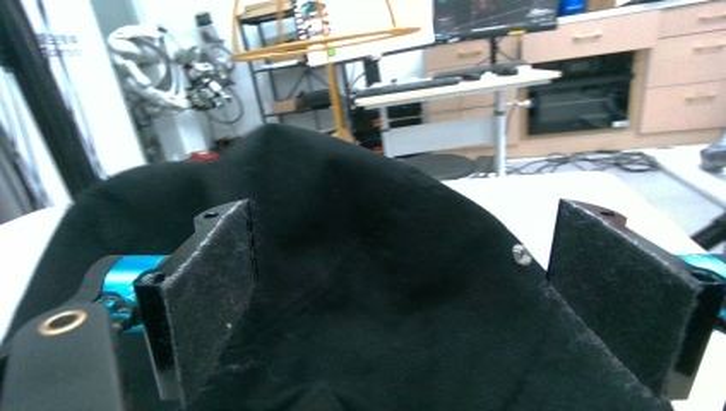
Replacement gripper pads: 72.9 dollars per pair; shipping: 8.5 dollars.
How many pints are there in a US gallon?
Eight pints
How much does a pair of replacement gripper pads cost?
A pair of replacement gripper pads costs 72.9 dollars.
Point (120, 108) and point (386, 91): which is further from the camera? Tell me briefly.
Probably point (120, 108).
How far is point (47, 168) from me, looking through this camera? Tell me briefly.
It's 127 cm away.
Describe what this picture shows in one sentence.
A gripper with two dark jaws is held open over a piece of black fabric on a white table, with a robot arm, a desk with a monitor, and wooden cabinets in the background.
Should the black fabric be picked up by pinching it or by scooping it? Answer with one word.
Pinching
